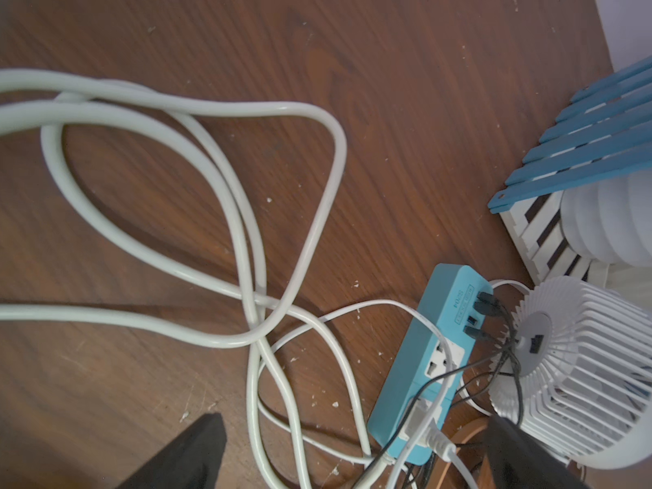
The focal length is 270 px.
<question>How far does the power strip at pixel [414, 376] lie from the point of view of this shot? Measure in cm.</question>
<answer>21 cm</answer>
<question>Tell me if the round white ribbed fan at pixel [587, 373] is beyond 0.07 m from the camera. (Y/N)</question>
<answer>Y</answer>
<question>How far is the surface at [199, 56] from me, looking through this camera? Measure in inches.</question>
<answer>7 in</answer>
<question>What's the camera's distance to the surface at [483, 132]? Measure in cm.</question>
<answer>27 cm</answer>
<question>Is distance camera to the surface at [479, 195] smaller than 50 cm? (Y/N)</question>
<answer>Y</answer>
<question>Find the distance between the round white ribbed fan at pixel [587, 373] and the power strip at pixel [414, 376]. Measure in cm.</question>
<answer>11 cm</answer>
